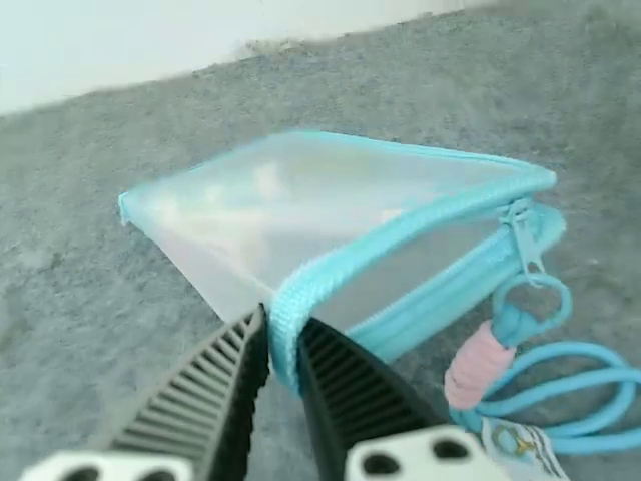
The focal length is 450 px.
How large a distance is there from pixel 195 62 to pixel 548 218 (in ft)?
1.17

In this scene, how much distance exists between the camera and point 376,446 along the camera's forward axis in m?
0.07

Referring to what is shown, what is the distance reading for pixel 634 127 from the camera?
0.952 ft

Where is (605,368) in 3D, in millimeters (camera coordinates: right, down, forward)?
(124, 55, 196)

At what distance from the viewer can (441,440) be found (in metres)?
0.07

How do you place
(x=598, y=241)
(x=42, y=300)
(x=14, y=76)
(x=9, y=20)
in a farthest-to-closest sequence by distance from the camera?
(x=14, y=76), (x=9, y=20), (x=42, y=300), (x=598, y=241)

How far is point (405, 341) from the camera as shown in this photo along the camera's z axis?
133mm

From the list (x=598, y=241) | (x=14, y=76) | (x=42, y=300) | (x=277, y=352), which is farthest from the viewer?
(x=14, y=76)

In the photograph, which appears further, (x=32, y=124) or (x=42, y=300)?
(x=32, y=124)

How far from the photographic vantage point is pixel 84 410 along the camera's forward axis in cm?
21.6

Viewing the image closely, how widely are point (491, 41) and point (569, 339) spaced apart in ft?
0.90

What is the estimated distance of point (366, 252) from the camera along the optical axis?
118 mm

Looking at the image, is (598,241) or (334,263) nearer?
(334,263)

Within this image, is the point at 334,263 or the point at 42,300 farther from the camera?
the point at 42,300

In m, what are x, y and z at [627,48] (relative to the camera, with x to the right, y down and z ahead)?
(0.239, -0.149, 0.349)

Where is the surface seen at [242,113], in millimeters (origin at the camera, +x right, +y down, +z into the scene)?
(-60, -101, 359)

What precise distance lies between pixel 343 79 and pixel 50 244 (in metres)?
0.25

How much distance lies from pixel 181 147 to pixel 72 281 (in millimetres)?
125

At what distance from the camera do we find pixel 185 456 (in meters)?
0.07

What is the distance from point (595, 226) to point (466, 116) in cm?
11.8

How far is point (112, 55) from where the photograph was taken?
1.294ft

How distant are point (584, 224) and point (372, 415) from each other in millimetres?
214

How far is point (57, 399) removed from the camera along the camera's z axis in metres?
0.22
